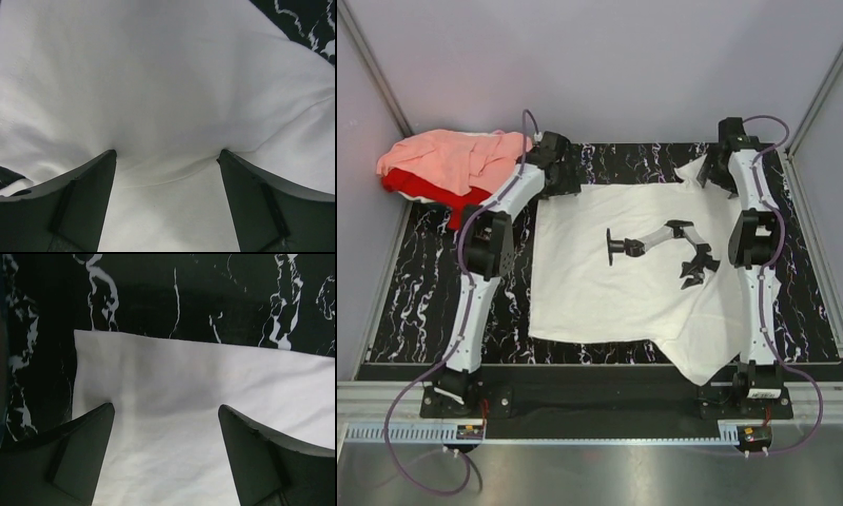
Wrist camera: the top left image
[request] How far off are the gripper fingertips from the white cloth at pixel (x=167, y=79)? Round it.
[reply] 5 cm
